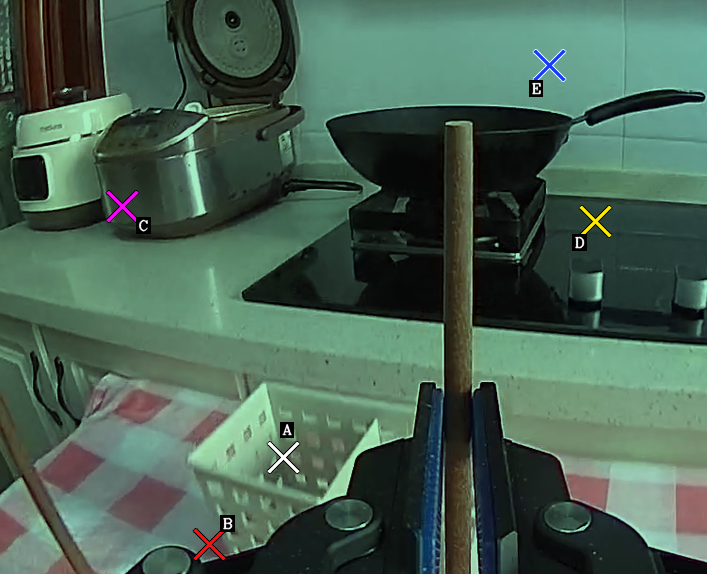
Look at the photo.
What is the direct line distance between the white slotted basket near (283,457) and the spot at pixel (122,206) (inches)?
24.1

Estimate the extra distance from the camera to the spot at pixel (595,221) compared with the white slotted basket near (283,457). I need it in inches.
14.9

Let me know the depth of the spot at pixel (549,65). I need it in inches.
34.1

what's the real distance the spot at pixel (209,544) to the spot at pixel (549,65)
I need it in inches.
33.1

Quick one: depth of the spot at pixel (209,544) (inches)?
16.4

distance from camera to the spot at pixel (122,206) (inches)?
33.0

